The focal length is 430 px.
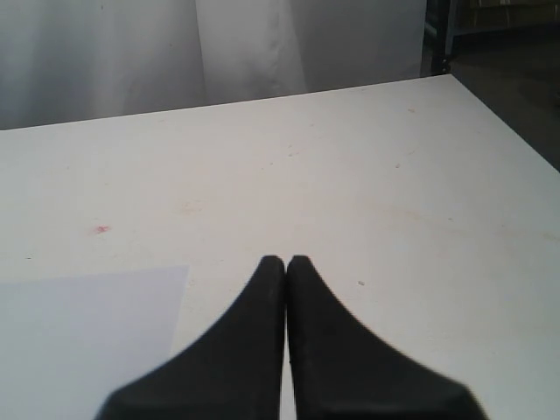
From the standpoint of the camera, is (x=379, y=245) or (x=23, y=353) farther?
(x=379, y=245)

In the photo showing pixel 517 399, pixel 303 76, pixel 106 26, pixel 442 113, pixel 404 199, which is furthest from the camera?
pixel 303 76

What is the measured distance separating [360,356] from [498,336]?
283mm

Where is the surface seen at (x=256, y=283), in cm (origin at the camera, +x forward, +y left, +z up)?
(9.8, 0.5, -2.1)

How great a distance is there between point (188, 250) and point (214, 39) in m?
0.404

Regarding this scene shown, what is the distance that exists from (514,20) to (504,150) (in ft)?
8.790

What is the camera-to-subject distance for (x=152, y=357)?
0.311 m

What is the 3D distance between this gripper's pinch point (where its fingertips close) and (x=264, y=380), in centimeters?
6.1

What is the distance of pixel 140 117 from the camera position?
651 mm

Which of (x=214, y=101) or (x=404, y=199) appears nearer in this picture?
(x=404, y=199)

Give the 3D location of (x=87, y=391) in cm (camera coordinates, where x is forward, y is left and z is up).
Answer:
(29.3, 12.8, -13.5)

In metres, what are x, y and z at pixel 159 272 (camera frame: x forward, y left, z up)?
(0.380, 0.105, -0.072)

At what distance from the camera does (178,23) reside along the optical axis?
661 mm

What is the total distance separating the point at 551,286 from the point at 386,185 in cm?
17.7

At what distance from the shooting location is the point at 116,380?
0.980 feet

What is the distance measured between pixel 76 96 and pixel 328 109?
1.345 feet

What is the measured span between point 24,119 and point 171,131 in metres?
0.291

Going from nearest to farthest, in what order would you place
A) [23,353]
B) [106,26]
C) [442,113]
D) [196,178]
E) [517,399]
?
[517,399], [23,353], [196,178], [442,113], [106,26]

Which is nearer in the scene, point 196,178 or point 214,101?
point 196,178

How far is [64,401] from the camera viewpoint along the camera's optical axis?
28.9cm

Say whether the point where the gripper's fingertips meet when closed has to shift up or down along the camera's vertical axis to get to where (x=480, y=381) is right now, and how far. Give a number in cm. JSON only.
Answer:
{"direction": "down", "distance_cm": 8.7}

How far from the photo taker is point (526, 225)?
39.1 cm

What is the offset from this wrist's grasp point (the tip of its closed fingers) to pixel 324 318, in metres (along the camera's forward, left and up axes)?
(-0.038, -0.007, 0.009)

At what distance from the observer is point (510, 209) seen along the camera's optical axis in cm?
41.1

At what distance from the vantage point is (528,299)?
0.325 meters

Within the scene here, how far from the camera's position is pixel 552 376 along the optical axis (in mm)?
276

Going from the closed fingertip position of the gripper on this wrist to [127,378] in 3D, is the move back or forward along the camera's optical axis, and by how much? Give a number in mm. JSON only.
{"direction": "forward", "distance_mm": 179}
